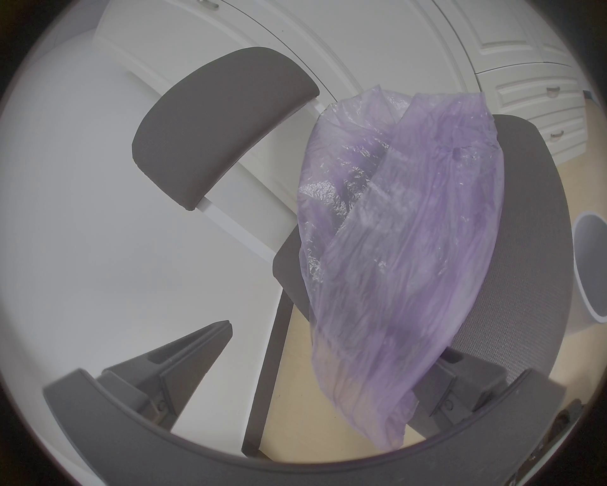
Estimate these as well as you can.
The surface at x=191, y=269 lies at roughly 21.0 inches from the camera.
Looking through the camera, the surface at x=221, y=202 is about 27.4 inches away.
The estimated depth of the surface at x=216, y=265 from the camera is 24.1 inches.
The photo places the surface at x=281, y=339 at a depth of 27.8 inches.
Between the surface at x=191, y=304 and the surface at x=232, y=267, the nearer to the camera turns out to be the surface at x=191, y=304.
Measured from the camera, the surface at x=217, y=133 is 8.7 inches away.
